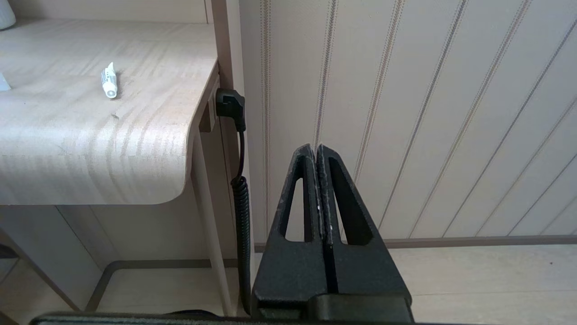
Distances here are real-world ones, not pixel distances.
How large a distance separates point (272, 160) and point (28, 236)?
0.621m

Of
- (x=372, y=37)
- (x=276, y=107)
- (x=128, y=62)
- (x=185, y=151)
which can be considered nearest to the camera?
(x=185, y=151)

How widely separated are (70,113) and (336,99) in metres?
0.505

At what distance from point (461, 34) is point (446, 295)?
0.796m

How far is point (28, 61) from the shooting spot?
0.362 meters

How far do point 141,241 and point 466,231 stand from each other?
3.632 feet

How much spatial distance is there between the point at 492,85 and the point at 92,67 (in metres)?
0.767

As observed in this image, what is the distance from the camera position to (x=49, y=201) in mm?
268

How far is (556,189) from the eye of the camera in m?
0.893

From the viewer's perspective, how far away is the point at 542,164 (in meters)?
0.819

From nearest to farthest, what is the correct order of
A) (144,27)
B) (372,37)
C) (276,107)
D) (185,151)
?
(185,151)
(144,27)
(372,37)
(276,107)

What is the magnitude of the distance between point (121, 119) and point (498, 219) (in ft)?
3.798

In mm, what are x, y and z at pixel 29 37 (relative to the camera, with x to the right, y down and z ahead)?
(-382, -183, 424)

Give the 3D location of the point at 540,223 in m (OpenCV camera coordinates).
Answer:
(0.889, 0.217, 1.010)

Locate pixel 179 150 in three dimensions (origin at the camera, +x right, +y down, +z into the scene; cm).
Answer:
(-9.5, -1.0, 25.3)

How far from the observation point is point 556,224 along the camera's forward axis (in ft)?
3.338

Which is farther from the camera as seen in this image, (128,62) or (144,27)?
(144,27)

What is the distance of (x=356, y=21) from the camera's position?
1.801ft

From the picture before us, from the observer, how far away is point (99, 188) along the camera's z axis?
10.34 inches

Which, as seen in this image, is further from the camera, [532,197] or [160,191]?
[532,197]

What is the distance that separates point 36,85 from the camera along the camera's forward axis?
0.313 m

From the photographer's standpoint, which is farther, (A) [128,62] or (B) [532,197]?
(B) [532,197]

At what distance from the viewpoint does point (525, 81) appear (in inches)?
25.48
